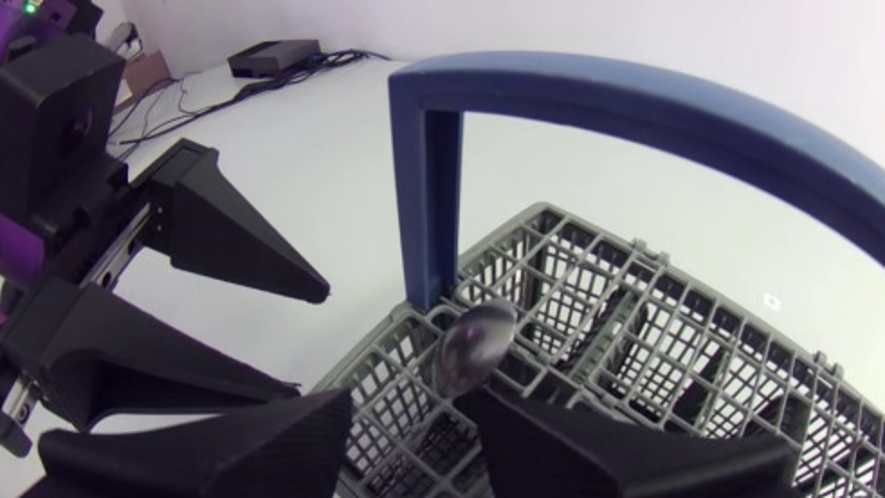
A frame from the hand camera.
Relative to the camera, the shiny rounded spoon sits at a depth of 140 millimetres.
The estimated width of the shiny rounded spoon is 22 millimetres.
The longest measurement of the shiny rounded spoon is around 40 millimetres.
